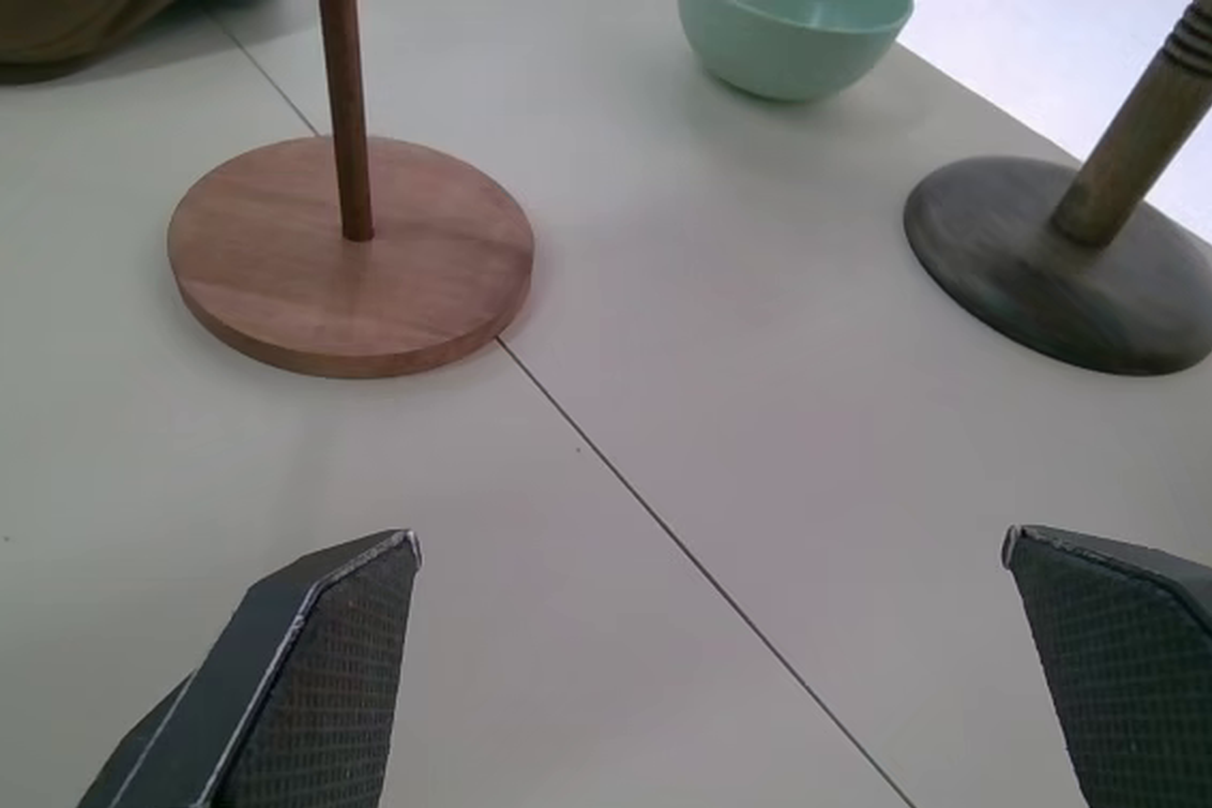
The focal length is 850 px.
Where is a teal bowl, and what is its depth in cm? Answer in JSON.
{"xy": [778, 48], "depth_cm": 43.2}
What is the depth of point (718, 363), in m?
0.350
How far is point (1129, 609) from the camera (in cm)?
7.8
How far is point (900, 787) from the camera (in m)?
0.244
